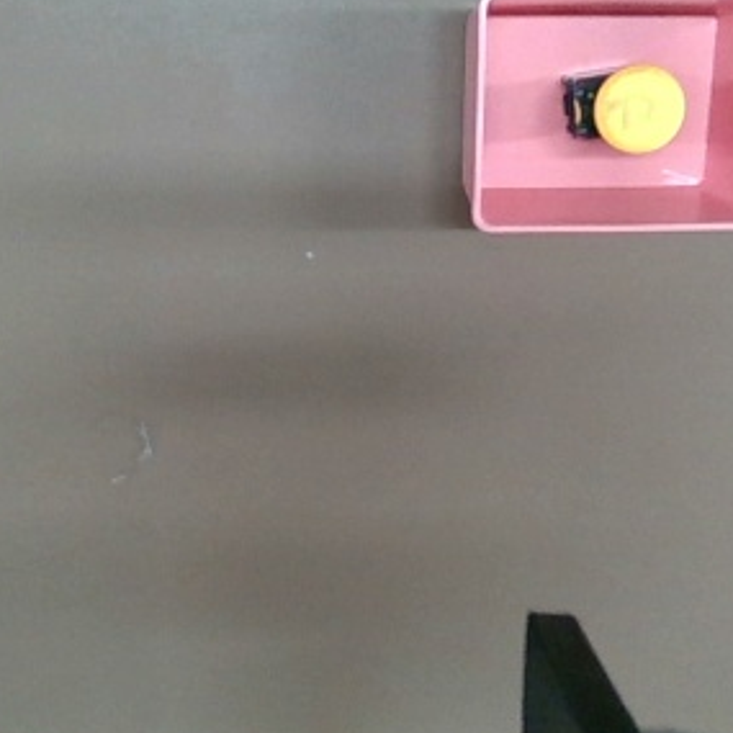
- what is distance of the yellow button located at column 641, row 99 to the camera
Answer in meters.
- 0.432 m
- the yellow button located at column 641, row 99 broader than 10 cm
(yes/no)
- no
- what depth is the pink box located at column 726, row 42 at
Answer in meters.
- 0.497 m
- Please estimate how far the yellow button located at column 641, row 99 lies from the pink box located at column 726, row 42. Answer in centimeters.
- 10.0 cm
